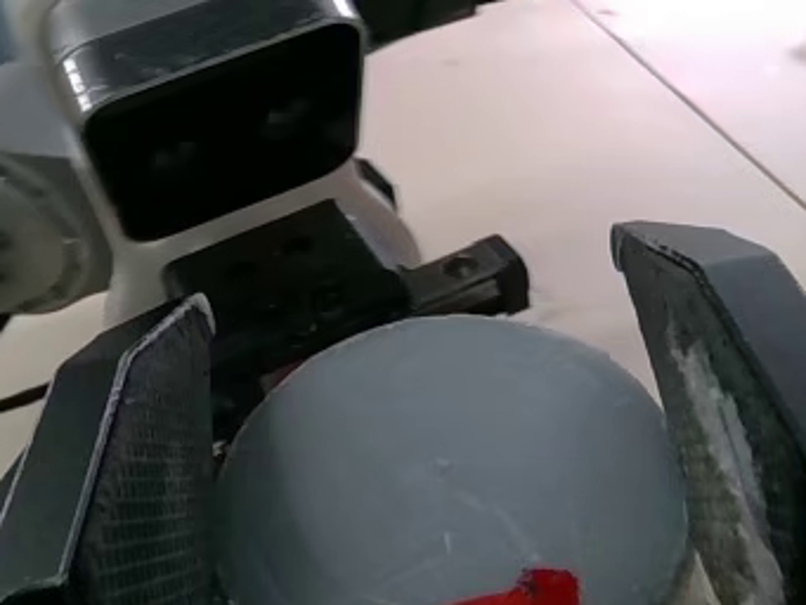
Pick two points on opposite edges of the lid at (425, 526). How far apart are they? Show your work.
Real size ≈ 4.6 cm
Edge pixels: (218, 566), (678, 479)
Apparent size = √((678 − 218)² + (566 − 479)²) = 468 px
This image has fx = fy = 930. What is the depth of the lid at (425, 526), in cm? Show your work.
Depth = focal length × real size ÷ apparent size = 930 × 4.6 ÷ 468 = 9.1 cm
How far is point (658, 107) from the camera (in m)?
0.52
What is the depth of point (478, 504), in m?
0.09
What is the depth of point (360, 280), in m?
0.16
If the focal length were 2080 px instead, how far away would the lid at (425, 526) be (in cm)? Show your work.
Depth = focal length × real size ÷ apparent size = 2080 × 4.6 ÷ 468 = 20.4 cm
